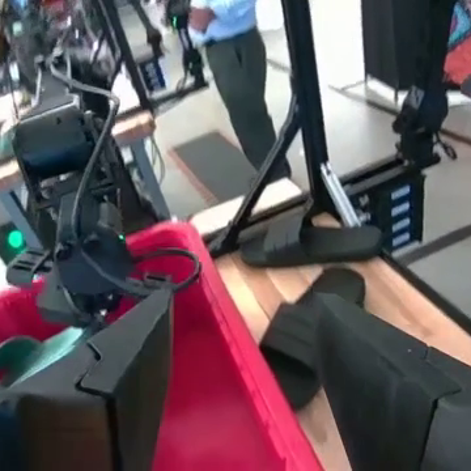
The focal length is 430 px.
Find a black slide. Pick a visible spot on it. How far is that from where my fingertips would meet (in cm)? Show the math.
Where the fingertips would meet: at (251, 314), depth ≈ 11.0 cm
Black slide: at (297, 244), depth ≈ 76.7 cm
Ahead = object depth - fingertip depth = 76.7 - 11.0 = 65.7 cm
Right of the fingertips ≈ 14.3 cm
Down from the fingertips ≈ -1.2 cm
Total distance = sqrt(ahead^2 + right^2 + down^2) = sqrt(65.7^2 + 14.3^2 + (-1.2)^2) = 67.2 cm
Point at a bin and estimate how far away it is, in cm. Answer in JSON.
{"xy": [230, 429], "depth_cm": 55.0}
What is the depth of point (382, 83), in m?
3.513
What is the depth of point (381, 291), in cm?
67.4
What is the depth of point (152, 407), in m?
0.084
